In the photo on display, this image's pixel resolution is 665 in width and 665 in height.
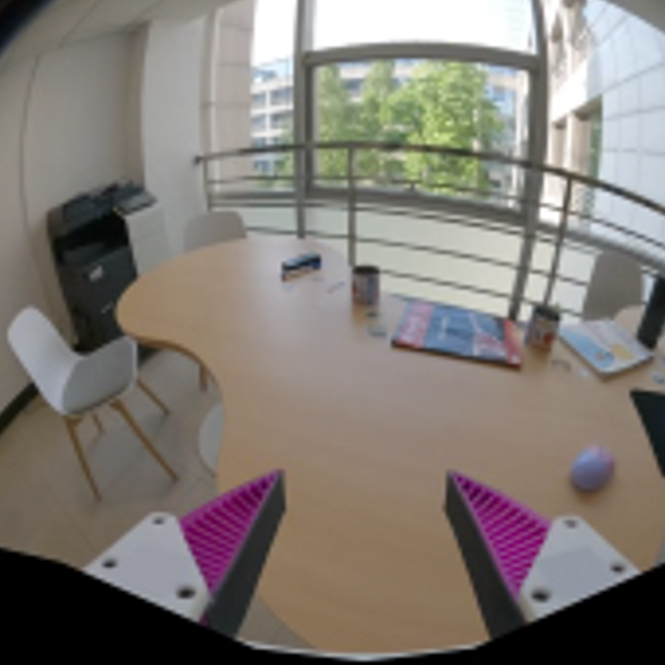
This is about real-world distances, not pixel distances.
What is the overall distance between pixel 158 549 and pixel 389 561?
0.340 m

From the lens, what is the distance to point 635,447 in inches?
15.63

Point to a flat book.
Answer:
(459, 334)

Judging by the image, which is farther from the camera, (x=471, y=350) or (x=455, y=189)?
(x=455, y=189)

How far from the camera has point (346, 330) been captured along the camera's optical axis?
764 mm

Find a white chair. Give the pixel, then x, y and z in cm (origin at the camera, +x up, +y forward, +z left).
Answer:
(84, 373), at (-15.1, 113.5, 104.8)

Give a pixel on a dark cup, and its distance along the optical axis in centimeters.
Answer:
(365, 291), 83.5 centimeters

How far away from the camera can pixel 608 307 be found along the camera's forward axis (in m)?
1.222

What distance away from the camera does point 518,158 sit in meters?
1.533

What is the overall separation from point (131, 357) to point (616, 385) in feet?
5.200

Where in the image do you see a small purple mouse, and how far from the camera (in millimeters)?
(592, 467), 354 millimeters

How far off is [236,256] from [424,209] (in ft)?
4.096

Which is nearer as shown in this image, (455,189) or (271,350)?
(271,350)

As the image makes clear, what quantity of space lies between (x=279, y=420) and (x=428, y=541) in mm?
298

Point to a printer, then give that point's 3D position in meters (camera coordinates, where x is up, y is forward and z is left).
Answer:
(99, 260), at (0.413, 1.525, 1.294)

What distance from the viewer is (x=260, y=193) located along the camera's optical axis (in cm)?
244.9

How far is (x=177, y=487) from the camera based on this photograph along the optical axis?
1264mm

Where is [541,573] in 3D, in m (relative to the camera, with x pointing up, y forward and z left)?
(-0.065, 0.062, -0.055)

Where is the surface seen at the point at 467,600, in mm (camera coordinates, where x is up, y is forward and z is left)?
(-297, 268, -142)

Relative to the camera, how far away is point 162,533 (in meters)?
0.085

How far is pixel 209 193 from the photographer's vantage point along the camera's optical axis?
256.5 centimetres

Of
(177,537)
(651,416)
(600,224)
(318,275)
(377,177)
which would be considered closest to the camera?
(177,537)

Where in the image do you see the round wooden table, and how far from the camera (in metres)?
[318,404], 0.565 metres
